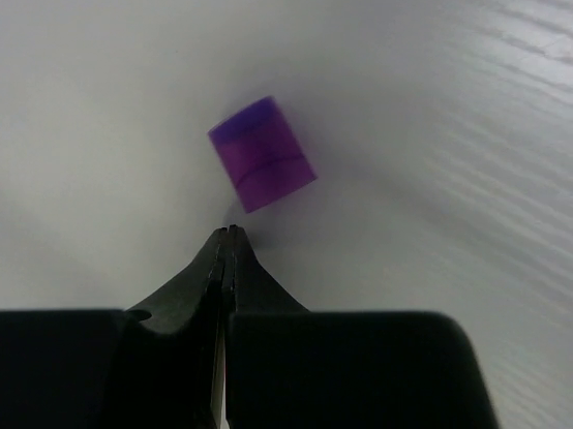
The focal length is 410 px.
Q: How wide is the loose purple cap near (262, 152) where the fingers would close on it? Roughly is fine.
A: 3 cm.
